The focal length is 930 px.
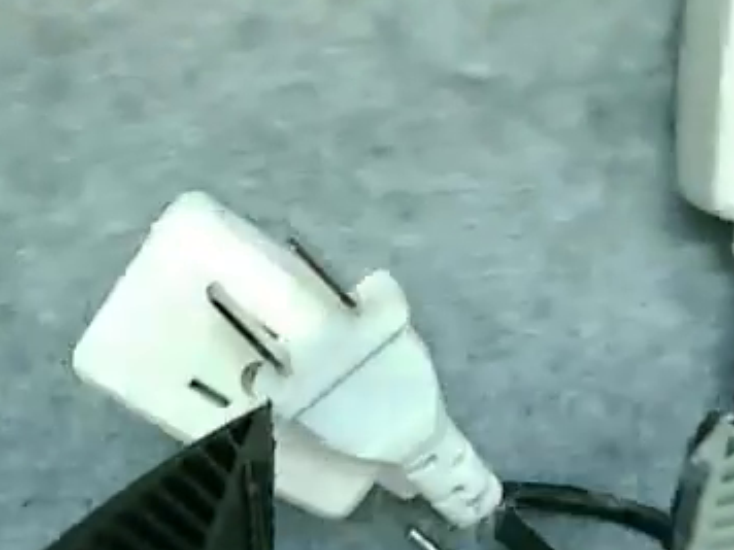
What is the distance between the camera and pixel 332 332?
13.9cm

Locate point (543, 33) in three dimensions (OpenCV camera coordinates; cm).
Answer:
(2.8, -3.9, 15.3)

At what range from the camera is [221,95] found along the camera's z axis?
0.509 feet

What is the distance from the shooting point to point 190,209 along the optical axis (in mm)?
142

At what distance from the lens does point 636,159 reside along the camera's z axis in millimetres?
156

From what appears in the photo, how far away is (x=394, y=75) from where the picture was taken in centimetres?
15.4

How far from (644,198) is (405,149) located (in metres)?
0.040

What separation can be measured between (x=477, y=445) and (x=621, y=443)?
0.083 ft

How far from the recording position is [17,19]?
6.02 inches

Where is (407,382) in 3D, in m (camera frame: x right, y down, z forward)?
(0.006, 0.016, 0.140)

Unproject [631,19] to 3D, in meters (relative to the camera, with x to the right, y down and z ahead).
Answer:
(0.042, -0.040, 0.152)

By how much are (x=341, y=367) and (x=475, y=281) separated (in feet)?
0.110

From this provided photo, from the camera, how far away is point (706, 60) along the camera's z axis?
0.149 meters

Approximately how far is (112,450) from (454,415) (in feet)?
0.205

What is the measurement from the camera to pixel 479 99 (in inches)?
6.10

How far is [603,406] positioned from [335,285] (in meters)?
0.055

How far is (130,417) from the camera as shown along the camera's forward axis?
0.547ft

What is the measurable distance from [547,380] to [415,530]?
0.037 m
